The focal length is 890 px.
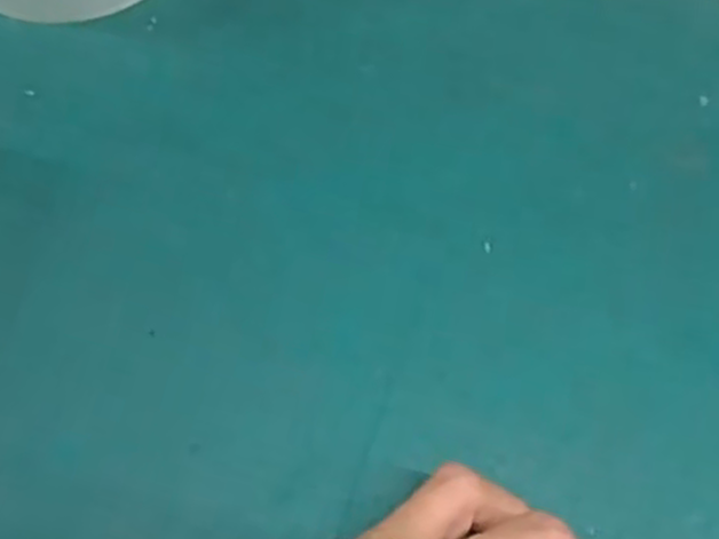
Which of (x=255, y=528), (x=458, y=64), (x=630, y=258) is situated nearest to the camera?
(x=255, y=528)

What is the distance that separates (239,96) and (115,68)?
48mm

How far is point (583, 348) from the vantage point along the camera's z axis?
0.28 m

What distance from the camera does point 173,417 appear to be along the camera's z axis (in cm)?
26.8

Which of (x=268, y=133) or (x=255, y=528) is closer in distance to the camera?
(x=255, y=528)

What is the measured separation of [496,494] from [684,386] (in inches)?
3.03

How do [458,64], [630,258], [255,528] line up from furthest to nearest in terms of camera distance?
1. [458,64]
2. [630,258]
3. [255,528]

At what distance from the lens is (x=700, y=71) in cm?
32.6

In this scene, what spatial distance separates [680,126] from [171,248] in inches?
7.20

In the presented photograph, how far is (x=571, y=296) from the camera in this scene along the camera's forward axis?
0.947 feet

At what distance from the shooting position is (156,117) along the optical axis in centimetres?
31.2

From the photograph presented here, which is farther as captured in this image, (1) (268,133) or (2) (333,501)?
(1) (268,133)

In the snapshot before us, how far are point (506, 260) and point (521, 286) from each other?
10 mm

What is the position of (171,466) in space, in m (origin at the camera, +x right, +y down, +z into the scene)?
(-0.055, 0.057, 0.262)

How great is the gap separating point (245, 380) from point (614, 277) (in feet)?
0.40

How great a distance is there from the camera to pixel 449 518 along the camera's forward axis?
0.23m

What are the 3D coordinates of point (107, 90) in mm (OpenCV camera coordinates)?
(-92, -65, 315)

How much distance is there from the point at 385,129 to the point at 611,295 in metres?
0.10

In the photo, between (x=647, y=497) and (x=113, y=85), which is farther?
(x=113, y=85)

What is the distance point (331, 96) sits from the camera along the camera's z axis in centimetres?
32.0

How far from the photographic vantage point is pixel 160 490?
0.849 ft

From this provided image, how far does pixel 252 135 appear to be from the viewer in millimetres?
313

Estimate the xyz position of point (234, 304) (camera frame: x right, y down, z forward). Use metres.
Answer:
(-0.040, 0.011, 0.283)
